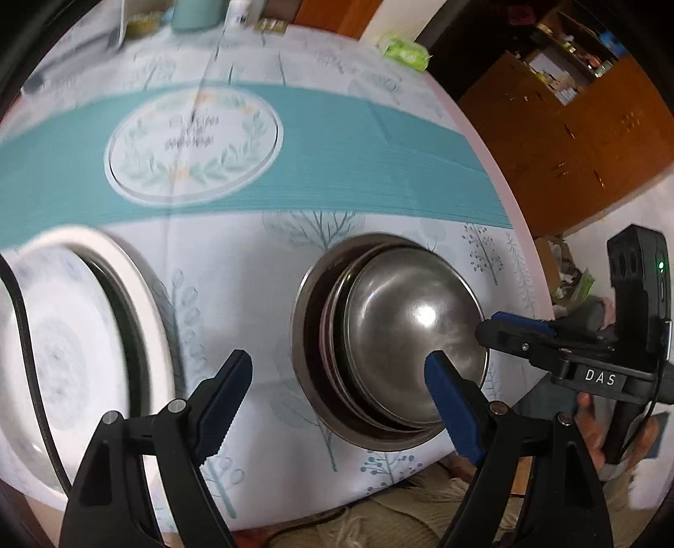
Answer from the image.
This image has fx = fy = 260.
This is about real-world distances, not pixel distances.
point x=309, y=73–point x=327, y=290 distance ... 38.7 centimeters.
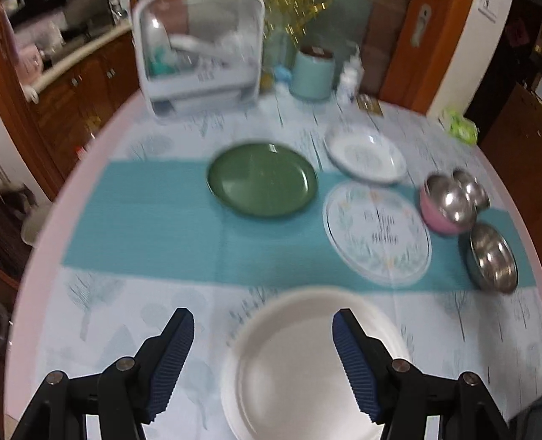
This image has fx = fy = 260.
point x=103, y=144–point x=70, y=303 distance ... 34.7 centimeters.
